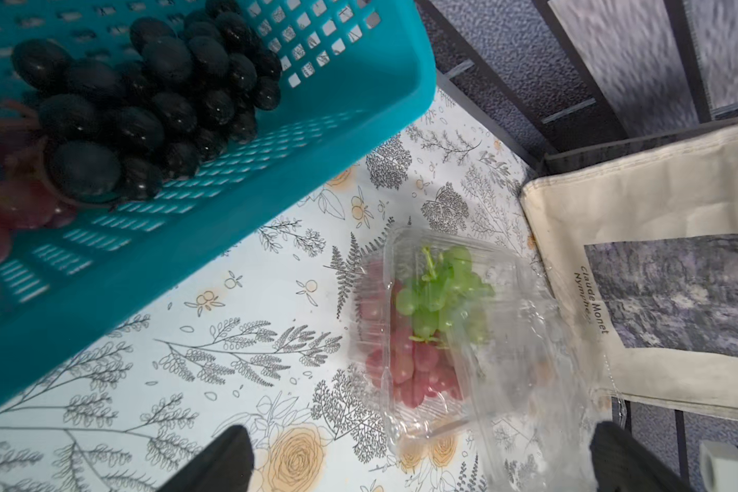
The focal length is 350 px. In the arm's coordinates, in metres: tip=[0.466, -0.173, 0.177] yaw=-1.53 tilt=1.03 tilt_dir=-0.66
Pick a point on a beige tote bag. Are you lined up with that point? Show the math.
Beige tote bag: at (680, 235)
Going straight down, the gripper lands at: (217, 384)
Error right in the picture ~ 0.384 m
Error up in the picture ~ 0.120 m
Picture right, in the arm's axes = (cos(yaw), sin(yaw)) = (cos(-1.53), sin(-1.53)) = (0.041, -0.999)
Picture up, in the arm's axes = (-sin(yaw), cos(yaw)) = (0.999, 0.041)
Move = error right * picture right + error up * picture up = 0.384 * (0.041, -0.999) + 0.120 * (0.999, 0.041) = (0.136, -0.379) m
New position = tip + move = (0.466, -0.173) + (0.136, -0.379) = (0.602, -0.552) m
Distance to move = sqrt(0.136**2 + (-0.379)**2) = 0.403 m
Lined up (within 0.02 m)? 0.403 >= 0.02, so no
